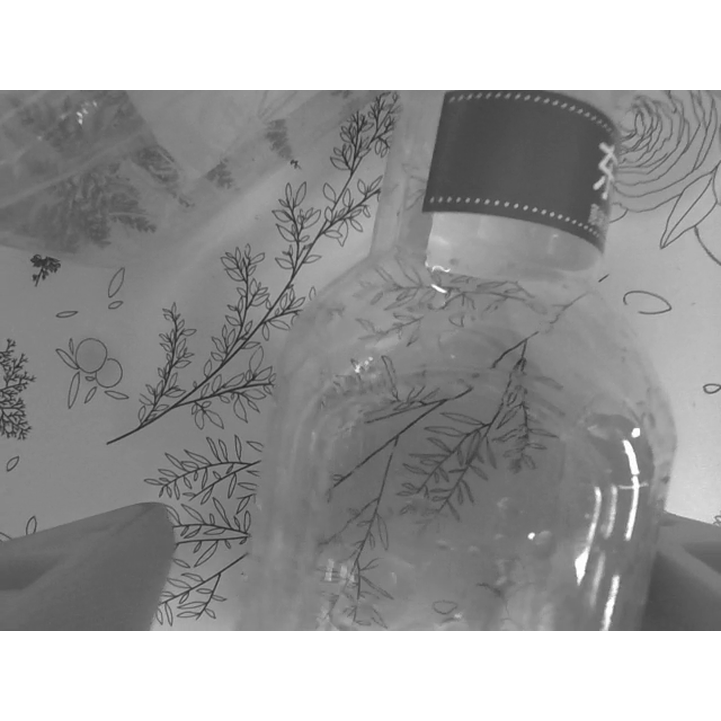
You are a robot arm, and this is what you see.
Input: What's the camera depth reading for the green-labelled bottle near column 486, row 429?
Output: 10.9 cm.
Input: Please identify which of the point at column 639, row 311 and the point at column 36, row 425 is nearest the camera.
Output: The point at column 639, row 311, by the look of it.
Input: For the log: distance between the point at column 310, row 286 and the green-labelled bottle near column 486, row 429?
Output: 5.8 cm
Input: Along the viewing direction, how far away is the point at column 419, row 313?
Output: Estimated at 11.1 cm.
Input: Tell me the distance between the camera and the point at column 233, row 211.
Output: It's 11.7 cm away.
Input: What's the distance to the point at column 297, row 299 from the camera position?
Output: The point at column 297, row 299 sits about 11.5 cm away.
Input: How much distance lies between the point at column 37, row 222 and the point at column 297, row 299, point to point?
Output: Estimated: 8.2 cm.
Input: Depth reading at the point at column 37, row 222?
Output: It's 12.6 cm away.
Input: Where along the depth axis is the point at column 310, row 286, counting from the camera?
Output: It's about 11.5 cm away.
